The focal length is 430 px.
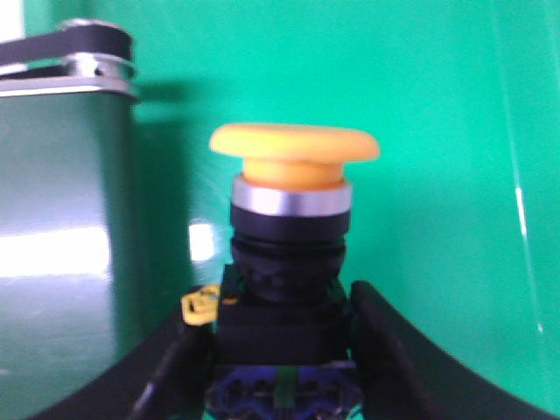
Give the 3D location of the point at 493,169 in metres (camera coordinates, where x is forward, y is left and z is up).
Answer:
(0.232, -0.116, 0.016)

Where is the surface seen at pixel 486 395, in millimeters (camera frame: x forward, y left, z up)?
(65, -31, -30)

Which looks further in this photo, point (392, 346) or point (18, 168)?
point (18, 168)

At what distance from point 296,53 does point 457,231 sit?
4.99 inches

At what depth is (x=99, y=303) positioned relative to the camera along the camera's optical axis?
15.4 centimetres

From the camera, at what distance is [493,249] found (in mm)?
229

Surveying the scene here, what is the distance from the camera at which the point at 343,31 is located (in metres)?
0.233

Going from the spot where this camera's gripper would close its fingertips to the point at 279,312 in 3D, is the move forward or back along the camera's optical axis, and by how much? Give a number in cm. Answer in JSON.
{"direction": "back", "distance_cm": 2.1}

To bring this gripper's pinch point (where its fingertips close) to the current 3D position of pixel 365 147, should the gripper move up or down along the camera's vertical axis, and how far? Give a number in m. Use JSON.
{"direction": "up", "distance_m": 0.043}

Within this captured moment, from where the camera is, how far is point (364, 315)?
0.096 metres

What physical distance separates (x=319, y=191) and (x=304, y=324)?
0.030m

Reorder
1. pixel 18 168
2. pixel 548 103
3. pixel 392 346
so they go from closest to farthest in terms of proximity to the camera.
1. pixel 392 346
2. pixel 18 168
3. pixel 548 103

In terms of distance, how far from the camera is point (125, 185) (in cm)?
16.0

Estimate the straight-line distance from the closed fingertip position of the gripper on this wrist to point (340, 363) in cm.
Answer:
2.1

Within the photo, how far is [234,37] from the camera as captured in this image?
0.228 m

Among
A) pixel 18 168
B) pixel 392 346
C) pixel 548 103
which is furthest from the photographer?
pixel 548 103

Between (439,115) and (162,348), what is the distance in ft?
0.655

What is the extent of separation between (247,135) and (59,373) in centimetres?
12.0

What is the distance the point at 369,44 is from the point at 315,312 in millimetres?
179

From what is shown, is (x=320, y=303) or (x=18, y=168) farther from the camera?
(x=18, y=168)

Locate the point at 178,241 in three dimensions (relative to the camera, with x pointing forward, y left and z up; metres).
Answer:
(0.219, 0.050, -0.021)

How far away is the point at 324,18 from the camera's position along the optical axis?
0.762 ft

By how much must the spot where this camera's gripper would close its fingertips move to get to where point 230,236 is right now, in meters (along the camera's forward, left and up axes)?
(0.104, 0.027, 0.013)

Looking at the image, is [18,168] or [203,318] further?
[18,168]

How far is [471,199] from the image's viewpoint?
0.230 m

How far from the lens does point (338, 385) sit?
0.330ft

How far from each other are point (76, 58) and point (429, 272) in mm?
190
